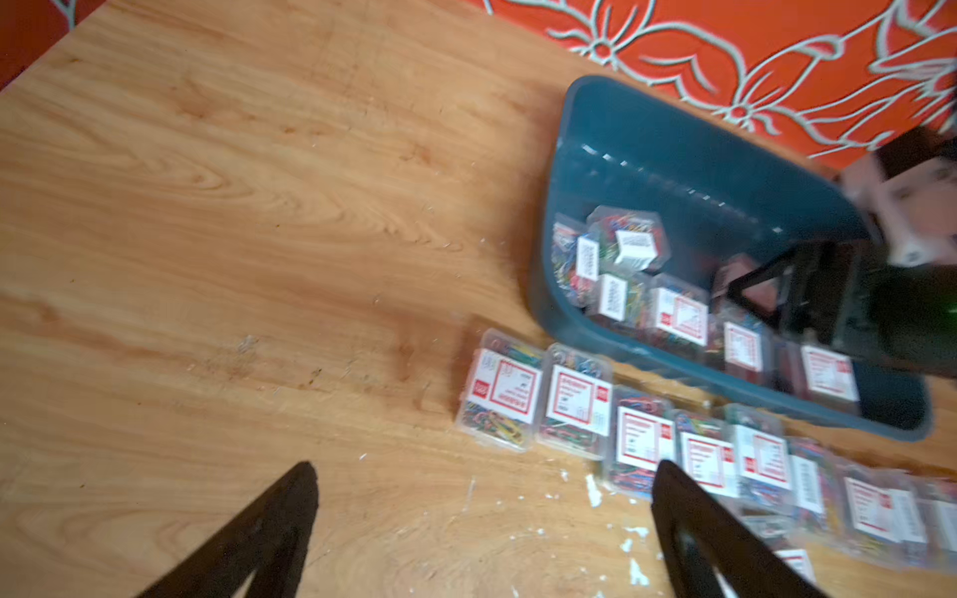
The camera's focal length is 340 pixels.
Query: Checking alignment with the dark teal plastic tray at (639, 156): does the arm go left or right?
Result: Right
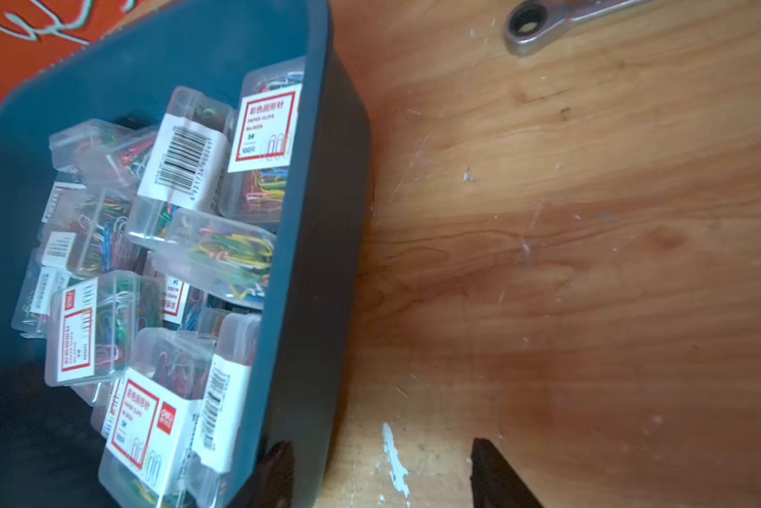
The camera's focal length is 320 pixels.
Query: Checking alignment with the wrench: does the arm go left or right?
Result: Right
